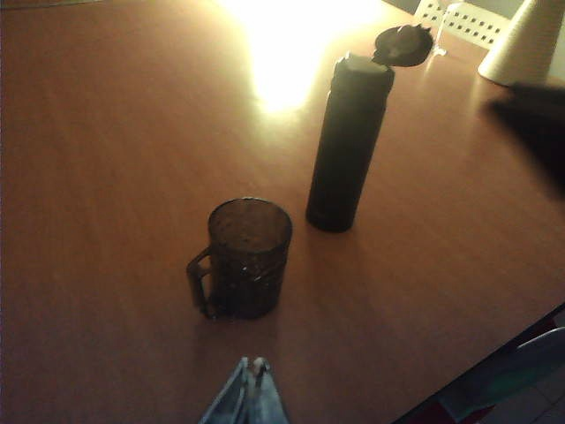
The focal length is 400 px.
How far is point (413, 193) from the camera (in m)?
0.61
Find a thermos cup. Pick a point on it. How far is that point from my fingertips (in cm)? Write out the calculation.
Where the fingertips would meet: at (250, 373), depth ≈ 9.5 cm
Thermos cup: at (346, 146), depth ≈ 44.9 cm
Ahead = object depth - fingertip depth = 44.9 - 9.5 = 35.4 cm
Right of the fingertips ≈ 7.3 cm
Down from the fingertips ≈ -11.3 cm
Total distance = √(ahead² + right² + down²) = √(35.4² + 7.3² + (-11.3)²) = 37.9 cm
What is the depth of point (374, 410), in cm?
35.0
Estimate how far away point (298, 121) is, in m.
0.76
